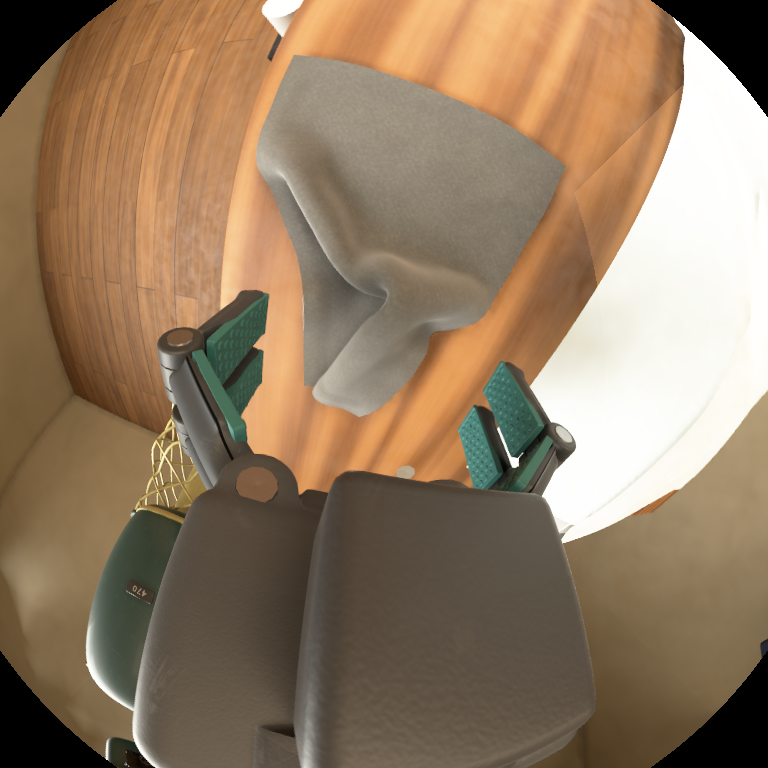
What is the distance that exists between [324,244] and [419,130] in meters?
0.088

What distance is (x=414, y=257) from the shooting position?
0.154m

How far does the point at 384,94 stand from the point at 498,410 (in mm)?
183

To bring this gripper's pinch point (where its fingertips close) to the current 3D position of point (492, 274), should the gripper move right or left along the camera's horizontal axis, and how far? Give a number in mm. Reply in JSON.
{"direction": "right", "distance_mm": 73}

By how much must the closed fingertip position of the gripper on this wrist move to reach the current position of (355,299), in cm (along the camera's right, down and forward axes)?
(-1.5, -4.8, 4.1)

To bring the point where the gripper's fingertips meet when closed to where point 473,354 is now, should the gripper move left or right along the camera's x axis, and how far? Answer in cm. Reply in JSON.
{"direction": "right", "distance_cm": 7.1}

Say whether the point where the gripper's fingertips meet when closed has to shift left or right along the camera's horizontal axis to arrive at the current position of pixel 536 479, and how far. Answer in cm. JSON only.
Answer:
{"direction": "right", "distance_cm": 4.8}

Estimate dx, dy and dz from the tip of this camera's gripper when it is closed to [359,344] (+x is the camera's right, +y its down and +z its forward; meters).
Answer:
(-0.010, -0.015, 0.020)

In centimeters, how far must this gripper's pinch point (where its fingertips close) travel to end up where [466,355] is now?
9.7

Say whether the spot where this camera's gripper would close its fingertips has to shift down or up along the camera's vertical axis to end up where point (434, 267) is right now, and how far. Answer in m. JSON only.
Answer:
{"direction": "up", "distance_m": 0.062}

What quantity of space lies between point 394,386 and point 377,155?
15.3 cm

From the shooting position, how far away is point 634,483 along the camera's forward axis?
0.162 meters

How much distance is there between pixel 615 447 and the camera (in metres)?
0.164

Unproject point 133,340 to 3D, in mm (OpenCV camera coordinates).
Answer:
(-1223, -212, 980)

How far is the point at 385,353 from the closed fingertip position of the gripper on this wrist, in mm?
27

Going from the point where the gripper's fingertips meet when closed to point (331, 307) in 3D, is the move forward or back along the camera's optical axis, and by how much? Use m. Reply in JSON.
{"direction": "forward", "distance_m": 0.039}

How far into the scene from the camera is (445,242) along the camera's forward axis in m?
0.153

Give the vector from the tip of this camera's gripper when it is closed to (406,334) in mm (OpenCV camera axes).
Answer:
(17, -22, 26)

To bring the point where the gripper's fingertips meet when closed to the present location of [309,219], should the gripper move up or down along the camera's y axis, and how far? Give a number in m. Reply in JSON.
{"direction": "up", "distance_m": 0.079}

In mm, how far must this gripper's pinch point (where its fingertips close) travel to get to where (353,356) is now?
32
